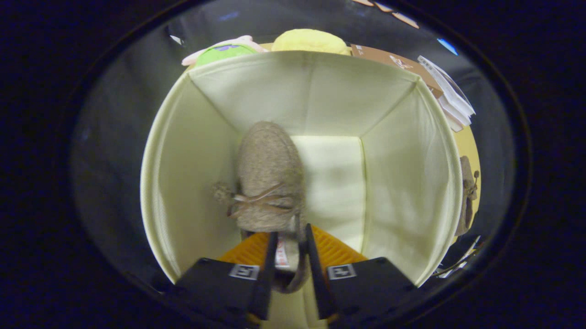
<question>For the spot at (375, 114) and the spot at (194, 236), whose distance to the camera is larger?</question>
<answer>spot at (375, 114)</answer>
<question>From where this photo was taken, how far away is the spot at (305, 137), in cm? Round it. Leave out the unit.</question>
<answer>23</answer>
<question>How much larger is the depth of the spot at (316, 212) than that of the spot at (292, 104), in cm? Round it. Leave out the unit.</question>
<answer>6</answer>
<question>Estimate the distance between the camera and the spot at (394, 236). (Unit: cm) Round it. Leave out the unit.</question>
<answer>13</answer>
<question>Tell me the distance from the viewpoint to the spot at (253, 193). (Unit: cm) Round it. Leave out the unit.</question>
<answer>13</answer>
